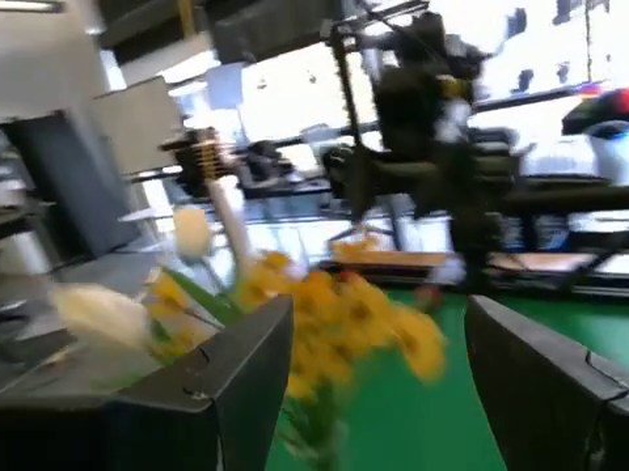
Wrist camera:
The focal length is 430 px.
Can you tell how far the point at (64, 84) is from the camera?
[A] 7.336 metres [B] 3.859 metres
B
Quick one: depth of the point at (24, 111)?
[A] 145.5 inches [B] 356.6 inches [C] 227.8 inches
A
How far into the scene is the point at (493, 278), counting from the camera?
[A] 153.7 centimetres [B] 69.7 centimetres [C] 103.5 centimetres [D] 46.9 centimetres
B
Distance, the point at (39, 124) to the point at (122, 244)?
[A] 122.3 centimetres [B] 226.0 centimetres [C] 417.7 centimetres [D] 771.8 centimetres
A
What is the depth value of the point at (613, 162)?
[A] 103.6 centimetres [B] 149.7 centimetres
A
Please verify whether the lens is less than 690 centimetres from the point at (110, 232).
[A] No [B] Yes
B
